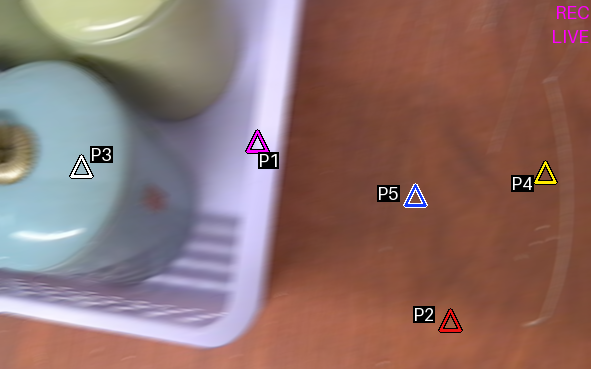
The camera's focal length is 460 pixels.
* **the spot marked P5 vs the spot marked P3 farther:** the spot marked P5
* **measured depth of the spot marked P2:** 21.7 centimeters
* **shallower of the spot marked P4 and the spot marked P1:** the spot marked P1
